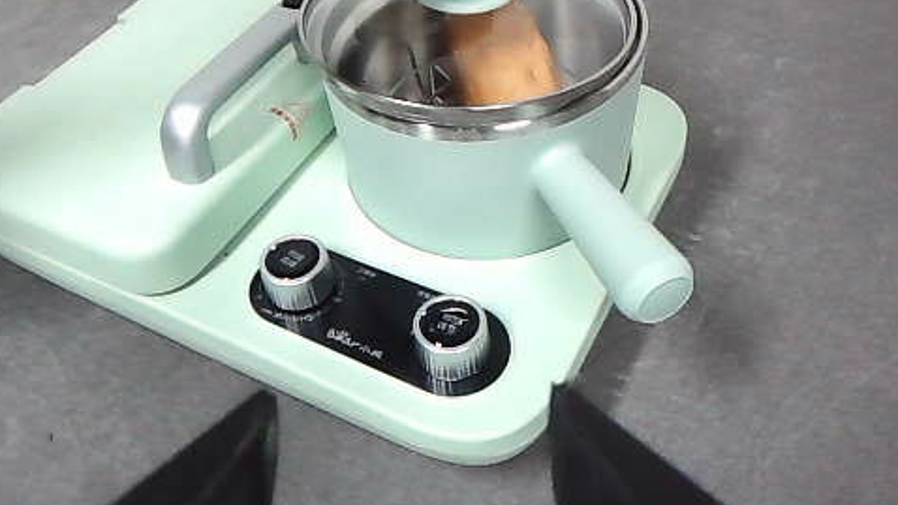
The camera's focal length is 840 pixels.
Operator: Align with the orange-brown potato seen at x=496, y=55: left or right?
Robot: right
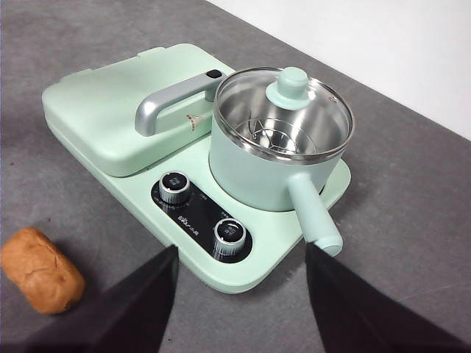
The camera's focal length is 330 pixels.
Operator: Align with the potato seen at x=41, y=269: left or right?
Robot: left
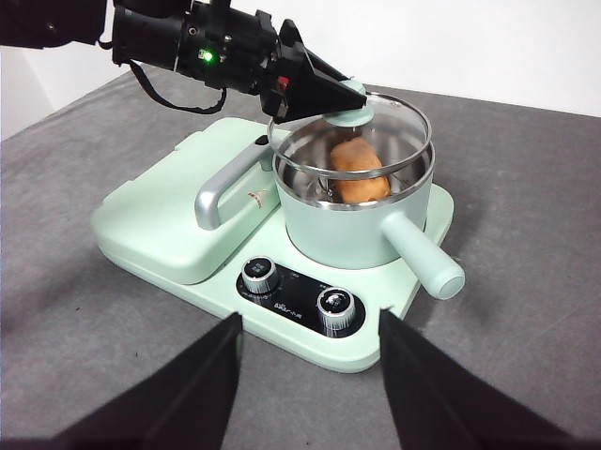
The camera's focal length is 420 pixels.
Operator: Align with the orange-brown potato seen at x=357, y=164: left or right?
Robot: right
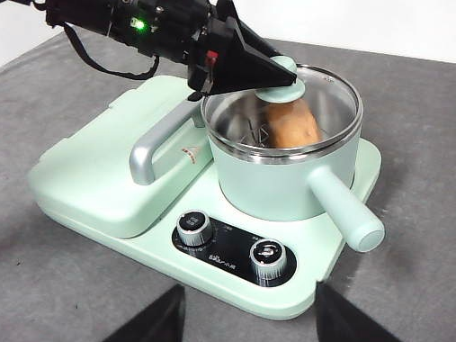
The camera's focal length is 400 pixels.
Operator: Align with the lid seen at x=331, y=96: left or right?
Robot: right
